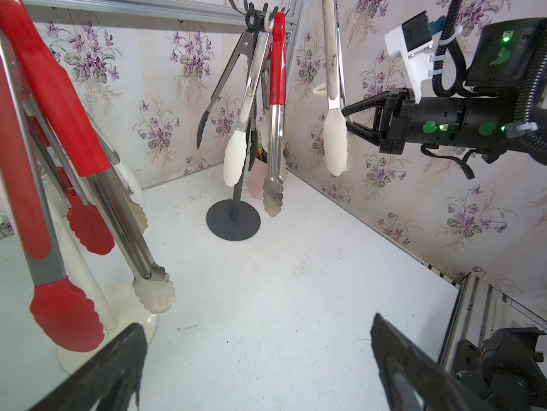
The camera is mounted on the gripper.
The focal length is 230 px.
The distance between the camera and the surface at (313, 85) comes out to 29.8 inches.
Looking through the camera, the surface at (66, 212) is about 8.7 inches away.
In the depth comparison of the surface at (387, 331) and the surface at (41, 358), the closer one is the surface at (387, 331).
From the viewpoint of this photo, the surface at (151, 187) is 25.7 inches away.
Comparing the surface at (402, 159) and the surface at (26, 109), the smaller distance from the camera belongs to the surface at (26, 109).
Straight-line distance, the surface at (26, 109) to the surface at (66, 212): 4.2 inches.
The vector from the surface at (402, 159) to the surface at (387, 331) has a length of 26.6 inches.
